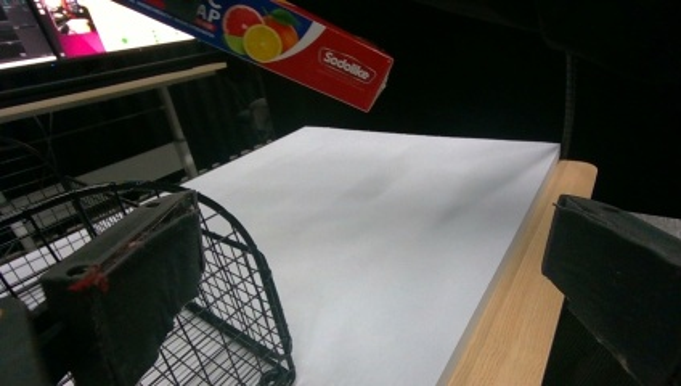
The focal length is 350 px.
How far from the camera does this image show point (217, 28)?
279 mm

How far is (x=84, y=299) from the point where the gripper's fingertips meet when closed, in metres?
0.078

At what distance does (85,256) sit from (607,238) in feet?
0.322

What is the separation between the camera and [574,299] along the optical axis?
0.080 metres

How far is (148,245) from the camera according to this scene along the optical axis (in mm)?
66

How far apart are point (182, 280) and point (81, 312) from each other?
25 millimetres

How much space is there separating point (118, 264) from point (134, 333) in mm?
14

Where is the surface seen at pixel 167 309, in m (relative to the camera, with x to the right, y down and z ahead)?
(-0.036, 0.024, 0.073)

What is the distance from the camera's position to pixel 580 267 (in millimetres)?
77

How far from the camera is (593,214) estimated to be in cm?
7.6

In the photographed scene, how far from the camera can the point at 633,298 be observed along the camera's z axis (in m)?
0.066

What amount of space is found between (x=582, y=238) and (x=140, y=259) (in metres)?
0.091

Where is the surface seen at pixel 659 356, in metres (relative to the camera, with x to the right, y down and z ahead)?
(0.057, 0.029, 0.062)

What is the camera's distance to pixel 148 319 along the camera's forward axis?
0.066 metres

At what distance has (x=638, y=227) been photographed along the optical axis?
0.230 ft

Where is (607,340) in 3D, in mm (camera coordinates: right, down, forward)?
(56, 31, 72)

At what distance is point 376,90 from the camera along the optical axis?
31.0 centimetres
